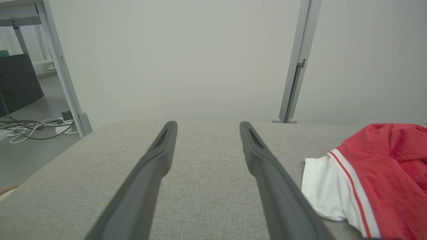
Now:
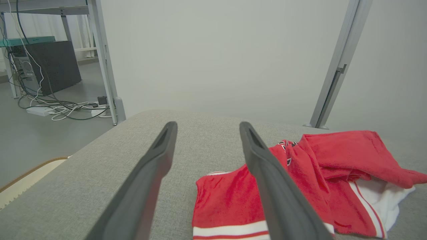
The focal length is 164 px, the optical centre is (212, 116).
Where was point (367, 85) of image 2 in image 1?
[326, 77]
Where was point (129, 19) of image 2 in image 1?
[85, 27]
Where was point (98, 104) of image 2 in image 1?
[63, 120]
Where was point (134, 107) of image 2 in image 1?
[101, 120]
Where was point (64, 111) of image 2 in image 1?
[25, 132]
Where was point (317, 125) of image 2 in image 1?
[285, 119]
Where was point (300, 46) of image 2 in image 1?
[261, 45]
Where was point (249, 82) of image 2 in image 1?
[217, 83]
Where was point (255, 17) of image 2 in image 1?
[215, 19]
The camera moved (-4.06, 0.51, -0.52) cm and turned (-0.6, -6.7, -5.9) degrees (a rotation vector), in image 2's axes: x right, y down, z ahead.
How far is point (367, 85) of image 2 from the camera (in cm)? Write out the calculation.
Same point in image 1: (326, 77)
Lens distortion: too large to triangulate
Depth by eye ~ 59.1 cm
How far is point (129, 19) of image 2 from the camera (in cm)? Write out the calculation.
Same point in image 1: (85, 27)
Lens distortion: too large to triangulate
Depth by eye ~ 69.3 cm
